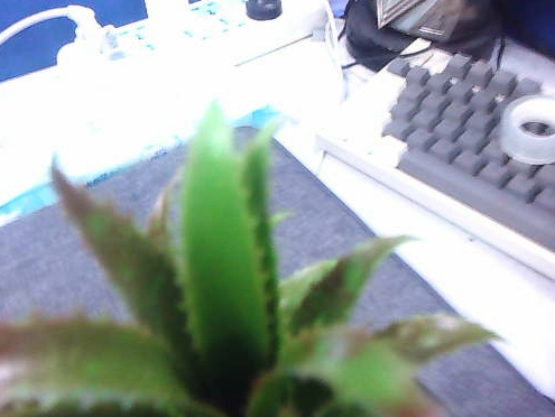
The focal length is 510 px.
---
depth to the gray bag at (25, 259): 31.3 cm
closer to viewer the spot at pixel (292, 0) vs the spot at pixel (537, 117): the spot at pixel (537, 117)
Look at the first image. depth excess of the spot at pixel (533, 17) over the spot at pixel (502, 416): 25.0 cm
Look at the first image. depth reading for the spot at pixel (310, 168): 37.5 cm
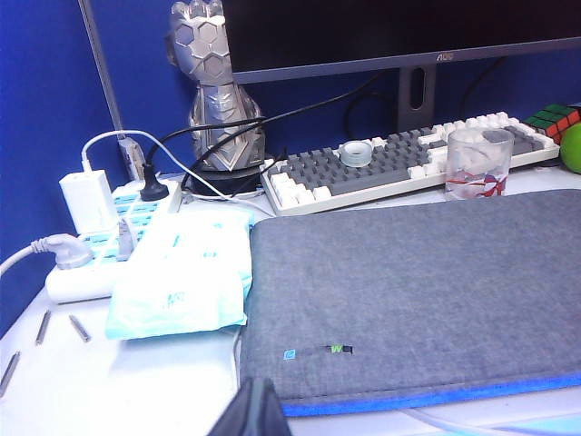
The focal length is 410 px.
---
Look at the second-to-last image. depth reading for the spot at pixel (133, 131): 37.1 cm
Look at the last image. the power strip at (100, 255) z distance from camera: 44.5 cm
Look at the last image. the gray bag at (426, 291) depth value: 35.7 cm
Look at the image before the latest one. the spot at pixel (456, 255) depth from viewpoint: 35.0 cm
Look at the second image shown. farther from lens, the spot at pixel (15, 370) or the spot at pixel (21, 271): the spot at pixel (21, 271)
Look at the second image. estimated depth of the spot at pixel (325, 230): 46.4 cm
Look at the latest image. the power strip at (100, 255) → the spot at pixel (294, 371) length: 27.5 cm
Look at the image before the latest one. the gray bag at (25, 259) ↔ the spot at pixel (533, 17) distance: 49.8 cm
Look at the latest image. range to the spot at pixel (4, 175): 42.0 cm
